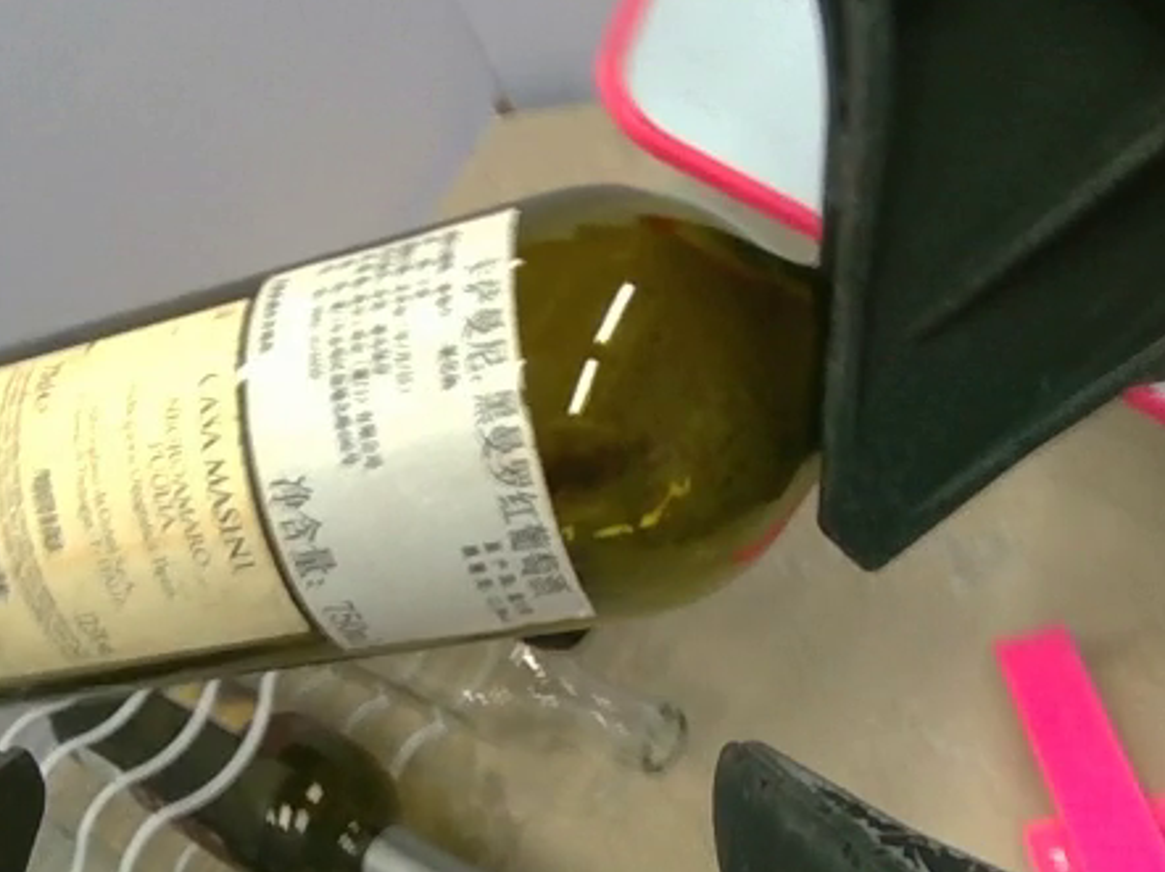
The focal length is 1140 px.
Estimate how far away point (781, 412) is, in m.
0.169
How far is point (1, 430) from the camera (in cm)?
19.7
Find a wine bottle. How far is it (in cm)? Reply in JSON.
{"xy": [454, 438], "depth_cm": 16.7}
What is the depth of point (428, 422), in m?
0.168
